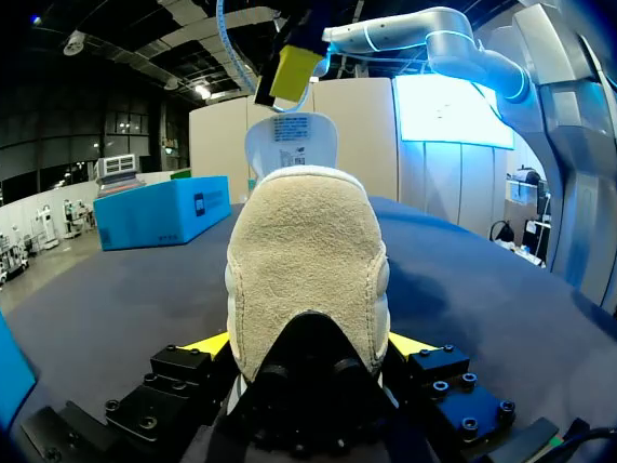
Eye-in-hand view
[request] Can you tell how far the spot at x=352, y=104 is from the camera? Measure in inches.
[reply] Depth: 79 inches.
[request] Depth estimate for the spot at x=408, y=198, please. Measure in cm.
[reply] Somewhere near 217 centimeters.
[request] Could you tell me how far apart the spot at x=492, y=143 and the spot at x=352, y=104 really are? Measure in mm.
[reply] Best guess: 1367 millimeters.
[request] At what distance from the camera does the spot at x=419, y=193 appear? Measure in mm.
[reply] It's about 2112 millimeters away.
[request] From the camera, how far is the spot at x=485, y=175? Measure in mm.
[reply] Depth: 2022 millimeters.
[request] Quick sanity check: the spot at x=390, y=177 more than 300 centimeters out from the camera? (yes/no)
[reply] no
